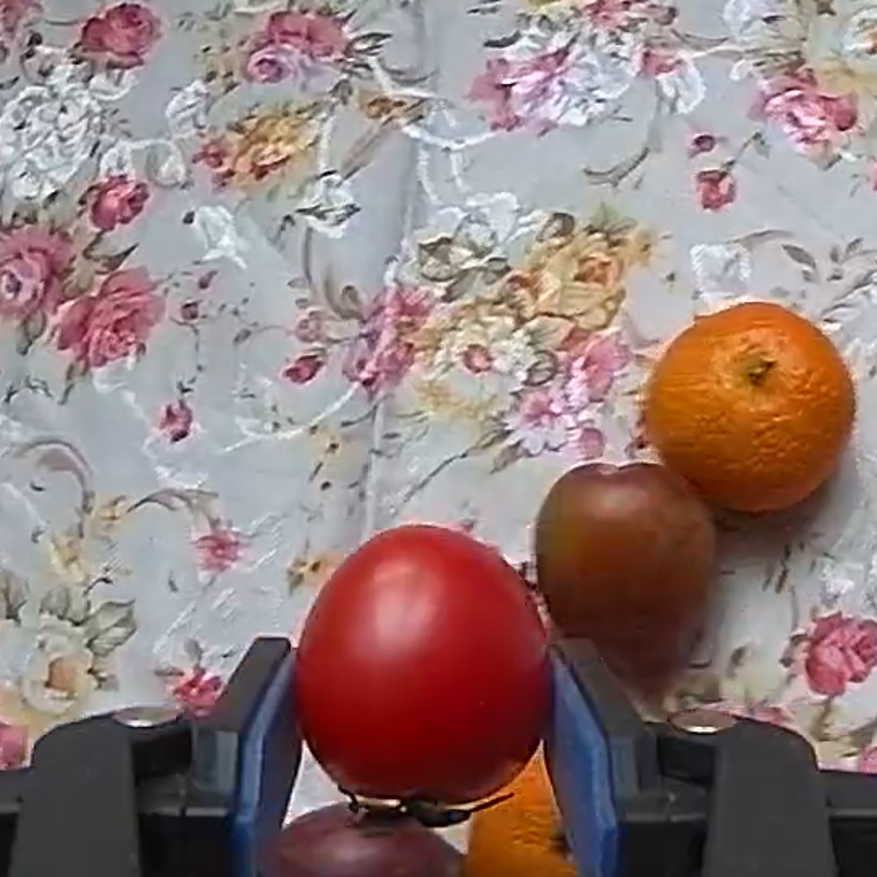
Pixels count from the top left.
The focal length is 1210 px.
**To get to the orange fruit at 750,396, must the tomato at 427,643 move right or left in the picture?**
right

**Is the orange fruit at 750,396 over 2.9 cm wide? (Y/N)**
Y

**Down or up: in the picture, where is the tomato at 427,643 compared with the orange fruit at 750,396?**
down

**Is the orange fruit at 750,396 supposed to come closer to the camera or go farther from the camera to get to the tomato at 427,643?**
closer

